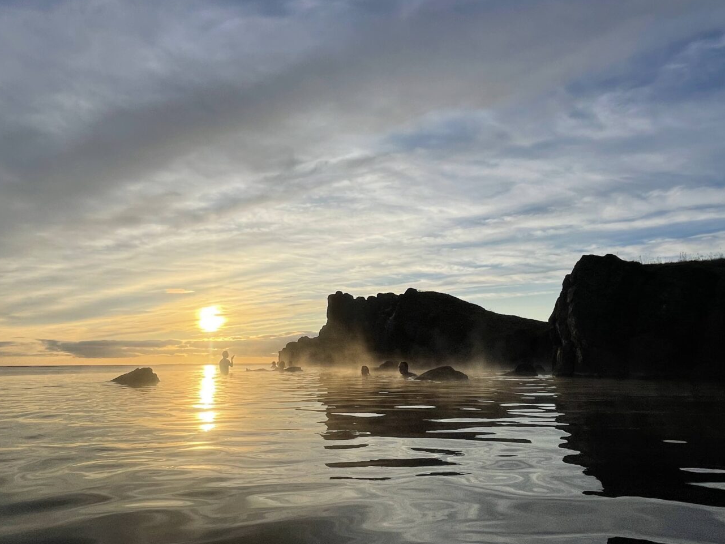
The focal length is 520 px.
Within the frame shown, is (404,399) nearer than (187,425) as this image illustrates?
No

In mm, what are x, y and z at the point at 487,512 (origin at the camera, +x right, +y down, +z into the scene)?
(1078, 2077, 4540)

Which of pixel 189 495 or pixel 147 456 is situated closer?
pixel 189 495

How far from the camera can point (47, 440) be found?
8.83 meters

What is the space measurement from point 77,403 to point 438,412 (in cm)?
1185

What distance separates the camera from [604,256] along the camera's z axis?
163 feet

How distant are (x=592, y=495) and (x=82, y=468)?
5862 millimetres

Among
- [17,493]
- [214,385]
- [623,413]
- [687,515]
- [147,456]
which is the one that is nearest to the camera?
[687,515]

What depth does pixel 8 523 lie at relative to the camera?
13.8ft

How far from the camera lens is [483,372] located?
5449 centimetres

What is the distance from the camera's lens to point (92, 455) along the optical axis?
7.38 m

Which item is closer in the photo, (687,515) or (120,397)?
(687,515)

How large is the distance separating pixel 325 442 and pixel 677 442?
18.1 feet

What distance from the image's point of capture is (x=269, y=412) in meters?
13.7

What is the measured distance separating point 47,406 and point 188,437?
30.1 ft

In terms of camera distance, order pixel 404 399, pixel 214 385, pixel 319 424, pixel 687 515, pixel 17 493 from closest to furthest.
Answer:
pixel 687 515 → pixel 17 493 → pixel 319 424 → pixel 404 399 → pixel 214 385

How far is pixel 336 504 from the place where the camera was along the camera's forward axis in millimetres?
4775

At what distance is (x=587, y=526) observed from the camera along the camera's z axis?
161 inches

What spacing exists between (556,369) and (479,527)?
5249 centimetres

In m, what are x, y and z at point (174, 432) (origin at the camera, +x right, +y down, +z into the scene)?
(-3.62, 3.10, 9.99)

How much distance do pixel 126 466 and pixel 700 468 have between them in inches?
277

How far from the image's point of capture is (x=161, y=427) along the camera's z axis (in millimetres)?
10799

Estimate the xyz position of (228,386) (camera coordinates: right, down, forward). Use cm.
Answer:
(-784, 675, 3044)
